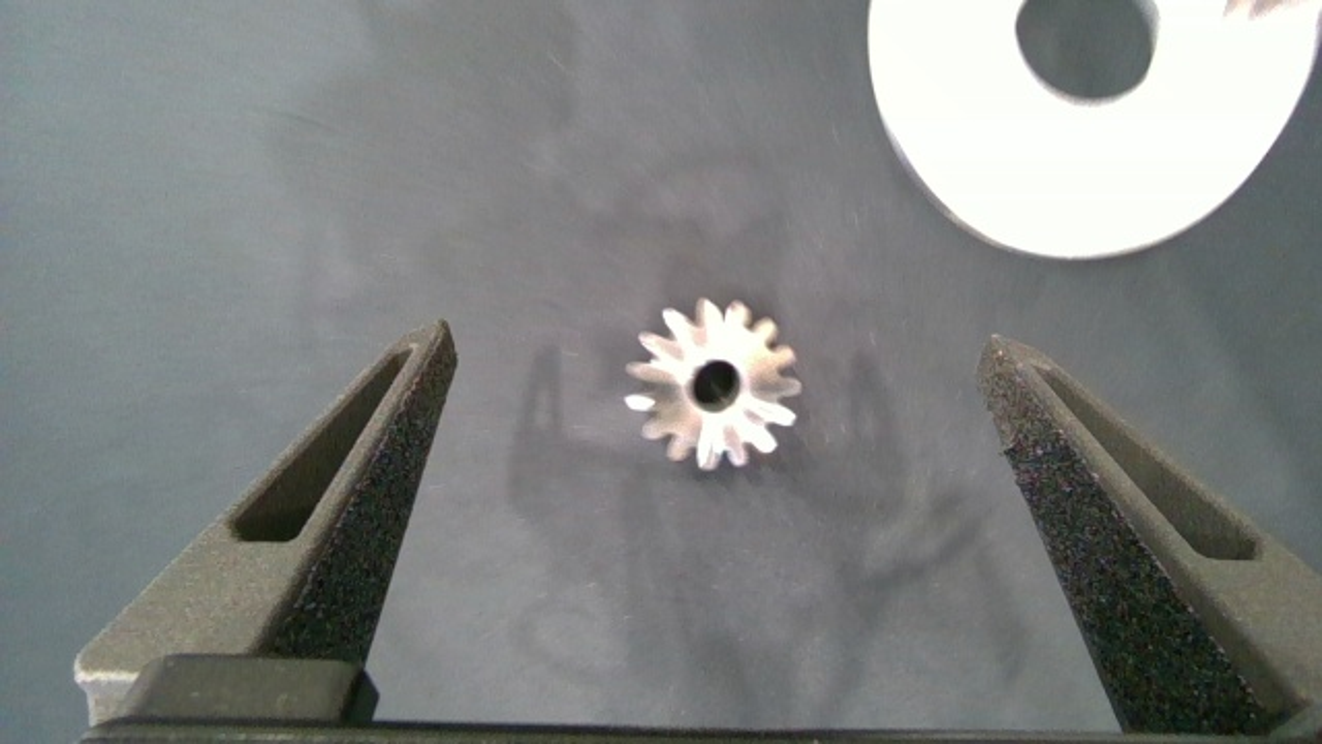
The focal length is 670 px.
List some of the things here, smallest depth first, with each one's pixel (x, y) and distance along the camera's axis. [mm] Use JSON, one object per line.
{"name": "small metal gear", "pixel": [717, 385], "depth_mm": 204}
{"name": "white ring", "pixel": [1023, 164], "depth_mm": 218}

